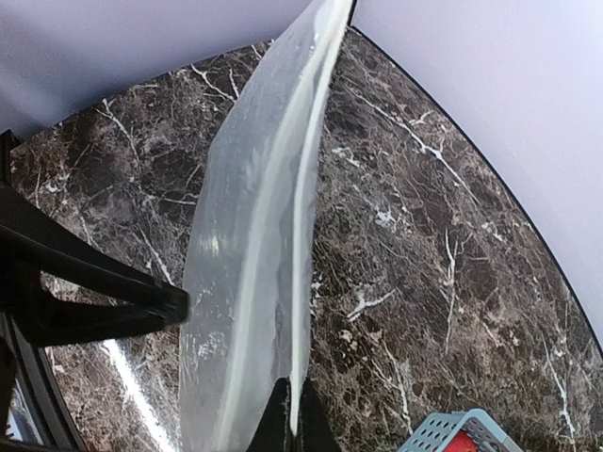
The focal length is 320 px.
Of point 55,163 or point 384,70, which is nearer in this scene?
point 55,163

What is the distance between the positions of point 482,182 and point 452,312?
23.0 cm

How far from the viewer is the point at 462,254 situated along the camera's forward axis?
404mm

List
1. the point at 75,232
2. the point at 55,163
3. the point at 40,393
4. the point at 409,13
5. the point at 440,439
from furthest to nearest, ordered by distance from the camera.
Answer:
the point at 409,13 > the point at 55,163 > the point at 75,232 > the point at 40,393 > the point at 440,439

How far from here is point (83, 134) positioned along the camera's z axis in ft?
1.356

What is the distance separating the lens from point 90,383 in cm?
28.3

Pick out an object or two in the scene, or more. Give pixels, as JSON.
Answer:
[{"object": "zipper", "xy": [299, 189]}]

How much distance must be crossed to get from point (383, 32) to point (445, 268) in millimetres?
490

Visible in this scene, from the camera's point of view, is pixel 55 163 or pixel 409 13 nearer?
pixel 55 163

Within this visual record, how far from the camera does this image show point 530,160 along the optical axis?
0.424 meters

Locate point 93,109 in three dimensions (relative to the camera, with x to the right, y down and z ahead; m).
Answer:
(-0.325, -0.191, 0.435)

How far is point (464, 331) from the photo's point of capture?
0.359 meters

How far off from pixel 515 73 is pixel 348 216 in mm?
356

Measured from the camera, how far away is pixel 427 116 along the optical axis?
50.4 centimetres

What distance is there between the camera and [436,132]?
49.1 centimetres

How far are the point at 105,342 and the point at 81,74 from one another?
425 millimetres

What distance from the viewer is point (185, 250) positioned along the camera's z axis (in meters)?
0.361

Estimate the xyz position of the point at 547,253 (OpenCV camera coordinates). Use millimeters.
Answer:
(430, 46, 426)
